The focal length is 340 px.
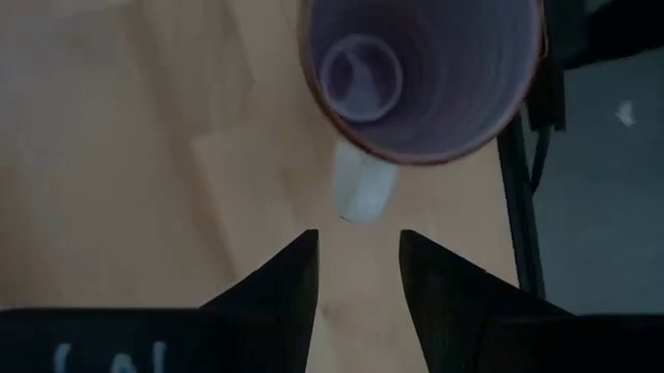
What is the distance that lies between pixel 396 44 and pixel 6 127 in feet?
0.742

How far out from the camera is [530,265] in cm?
25.8

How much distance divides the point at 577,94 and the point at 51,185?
0.905m

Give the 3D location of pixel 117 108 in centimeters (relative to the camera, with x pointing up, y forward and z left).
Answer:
(4.7, 19.3, 12.6)

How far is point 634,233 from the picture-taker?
0.816 metres

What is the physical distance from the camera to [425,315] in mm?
84

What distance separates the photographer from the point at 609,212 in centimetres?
78.7

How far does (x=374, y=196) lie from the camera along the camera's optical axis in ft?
0.450

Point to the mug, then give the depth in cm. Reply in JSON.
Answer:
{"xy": [420, 73], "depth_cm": 18.4}

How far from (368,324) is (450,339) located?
0.605 feet

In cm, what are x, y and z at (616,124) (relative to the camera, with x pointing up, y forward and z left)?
(14.6, 75.1, -63.8)

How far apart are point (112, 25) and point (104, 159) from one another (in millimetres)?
76

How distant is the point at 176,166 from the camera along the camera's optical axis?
0.669 feet

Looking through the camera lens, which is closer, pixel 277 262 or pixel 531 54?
pixel 277 262

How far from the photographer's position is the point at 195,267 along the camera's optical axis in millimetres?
217

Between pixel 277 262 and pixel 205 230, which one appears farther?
pixel 205 230

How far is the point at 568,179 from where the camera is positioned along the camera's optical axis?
749mm
